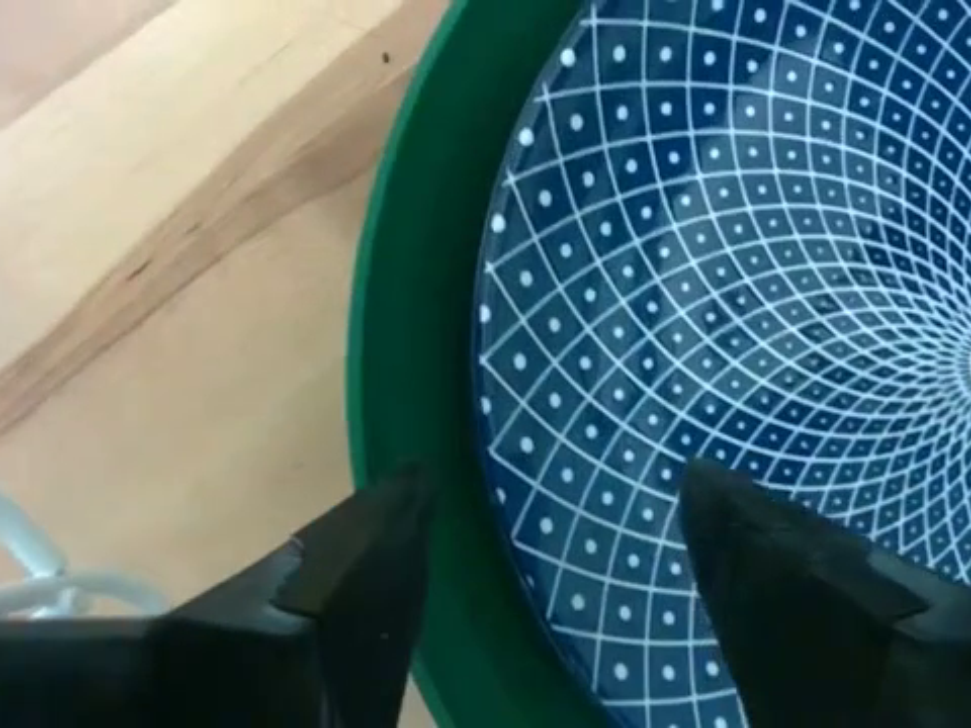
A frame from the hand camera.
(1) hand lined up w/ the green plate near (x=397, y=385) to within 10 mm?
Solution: nope
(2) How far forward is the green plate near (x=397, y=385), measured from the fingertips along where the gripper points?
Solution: approx. 17 mm
